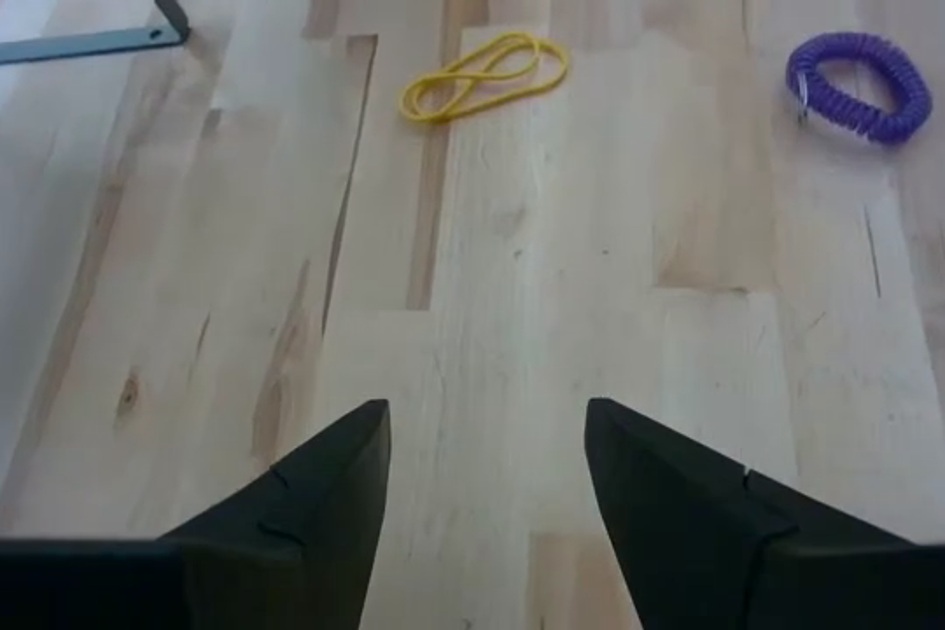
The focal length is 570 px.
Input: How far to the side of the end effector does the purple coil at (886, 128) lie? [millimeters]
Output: Right: 160 mm
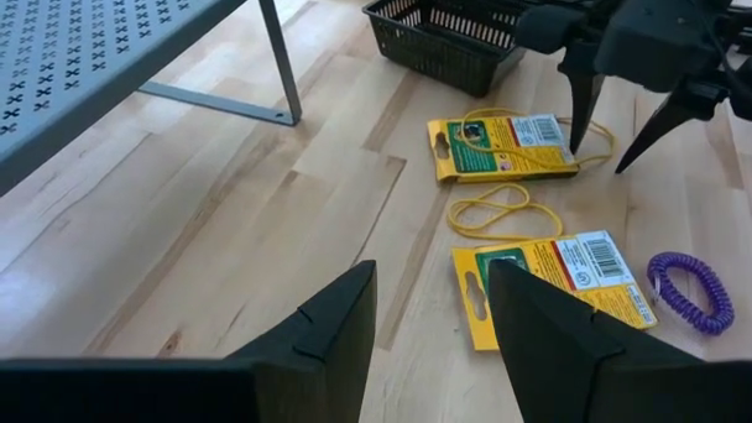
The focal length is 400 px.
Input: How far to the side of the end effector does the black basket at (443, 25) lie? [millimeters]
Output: Right: 39 mm
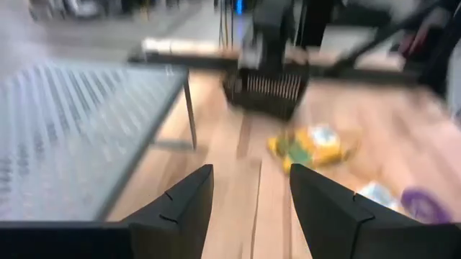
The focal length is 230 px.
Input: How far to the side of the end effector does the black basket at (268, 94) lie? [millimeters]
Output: Right: 53 mm
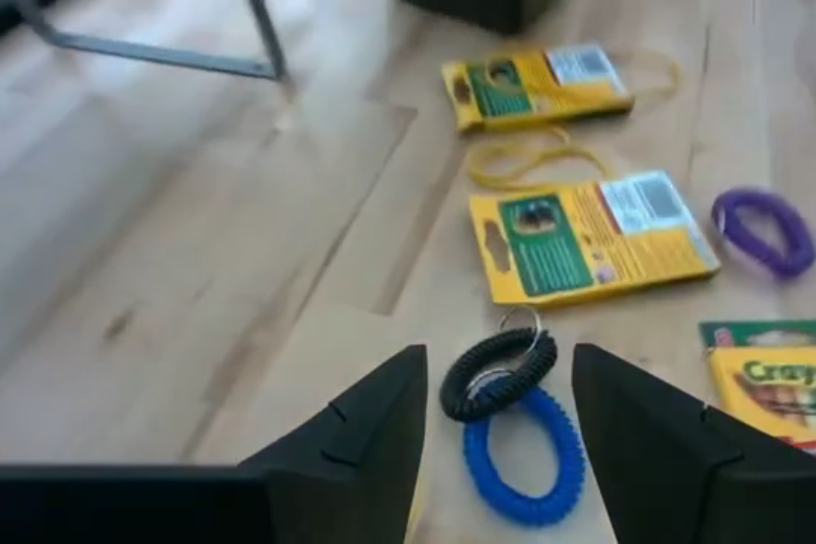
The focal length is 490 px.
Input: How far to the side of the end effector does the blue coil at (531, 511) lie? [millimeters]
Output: Right: 16 mm
